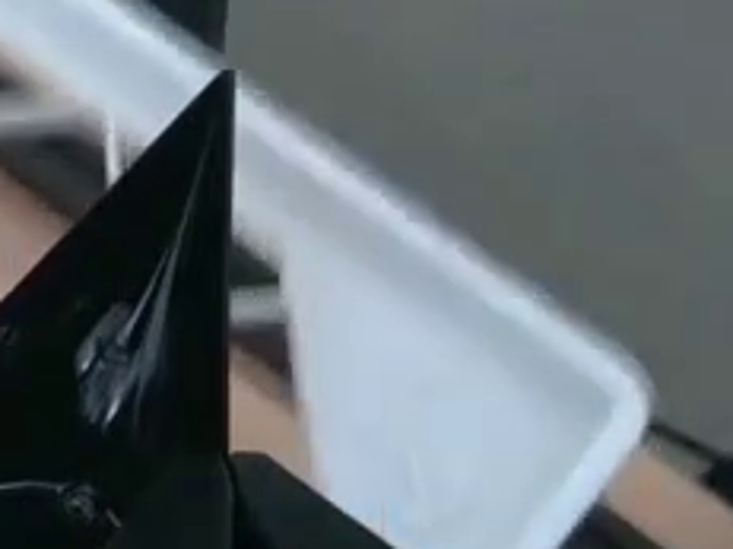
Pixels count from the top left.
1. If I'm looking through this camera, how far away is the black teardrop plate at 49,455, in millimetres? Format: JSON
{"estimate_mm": 110}
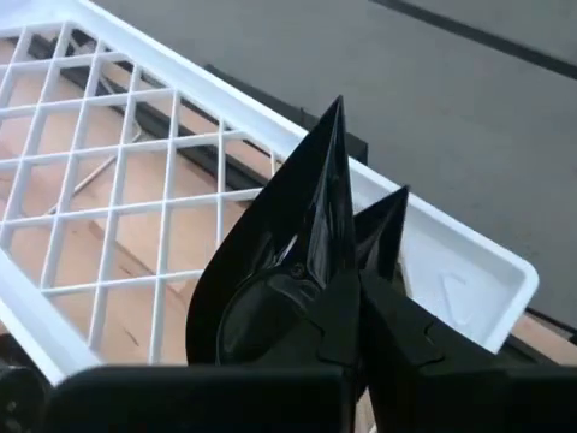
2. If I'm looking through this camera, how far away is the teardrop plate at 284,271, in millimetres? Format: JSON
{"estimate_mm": 128}
